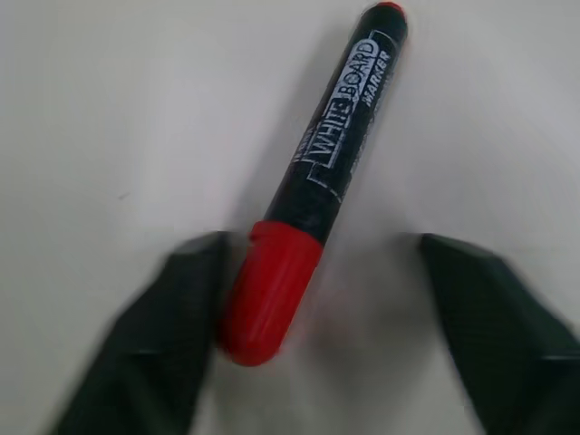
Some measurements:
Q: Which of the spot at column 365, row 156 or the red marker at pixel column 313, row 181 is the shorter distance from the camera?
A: red marker at pixel column 313, row 181
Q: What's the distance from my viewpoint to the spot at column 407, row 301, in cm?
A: 9.6
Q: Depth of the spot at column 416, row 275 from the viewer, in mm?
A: 99
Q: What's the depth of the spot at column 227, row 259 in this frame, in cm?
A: 9.7
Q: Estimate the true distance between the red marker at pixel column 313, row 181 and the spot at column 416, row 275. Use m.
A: 0.039
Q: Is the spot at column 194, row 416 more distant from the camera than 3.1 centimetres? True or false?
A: True
